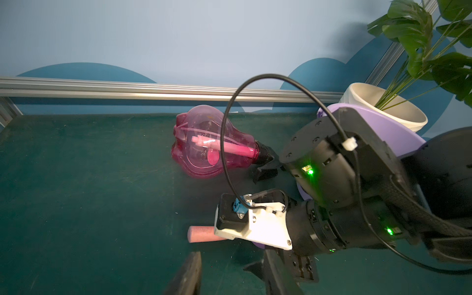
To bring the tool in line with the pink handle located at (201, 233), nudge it left.
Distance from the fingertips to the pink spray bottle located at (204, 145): two hundred twenty-five millimetres.
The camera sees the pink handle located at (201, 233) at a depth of two hundred sixty-six millimetres.
